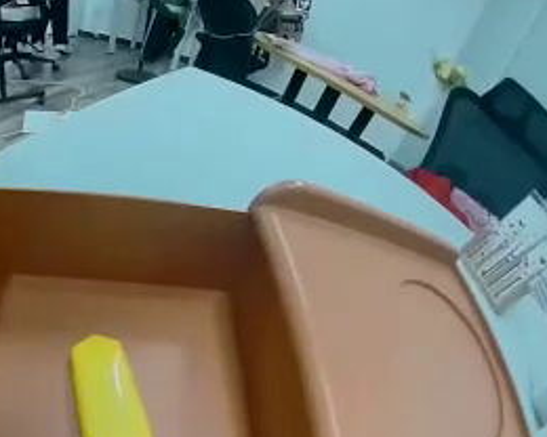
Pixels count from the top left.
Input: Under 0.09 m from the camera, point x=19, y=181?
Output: No
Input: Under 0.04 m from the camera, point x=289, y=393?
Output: No
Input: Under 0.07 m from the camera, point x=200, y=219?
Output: No
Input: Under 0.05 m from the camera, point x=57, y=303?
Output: No
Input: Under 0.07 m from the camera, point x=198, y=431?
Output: No
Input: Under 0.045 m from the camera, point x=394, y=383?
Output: No
